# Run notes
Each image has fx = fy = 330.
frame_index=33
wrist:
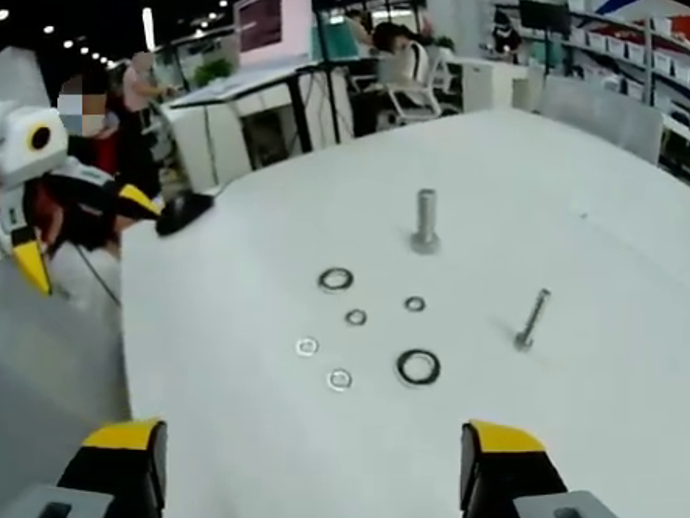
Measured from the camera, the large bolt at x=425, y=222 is 33 cm away.
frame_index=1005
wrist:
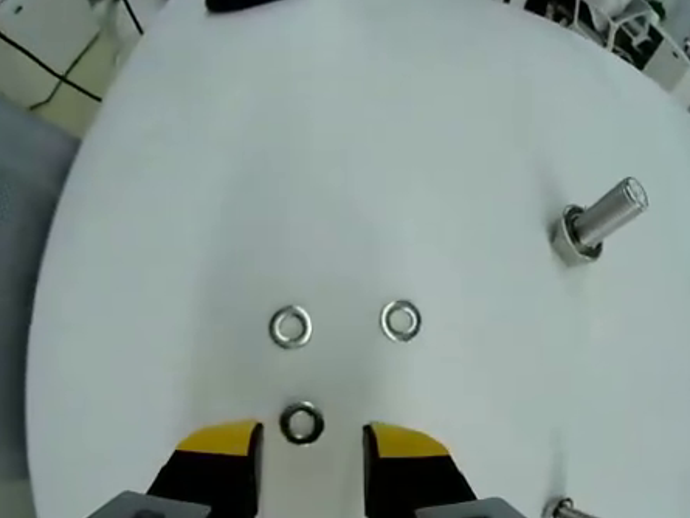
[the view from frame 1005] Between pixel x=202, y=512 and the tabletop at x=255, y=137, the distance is 18 cm.
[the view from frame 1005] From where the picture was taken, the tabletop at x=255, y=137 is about 18 cm away.
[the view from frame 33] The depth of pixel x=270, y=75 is 65 cm.
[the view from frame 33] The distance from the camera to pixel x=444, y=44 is 299 cm.
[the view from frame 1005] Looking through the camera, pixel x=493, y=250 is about 16 cm away.
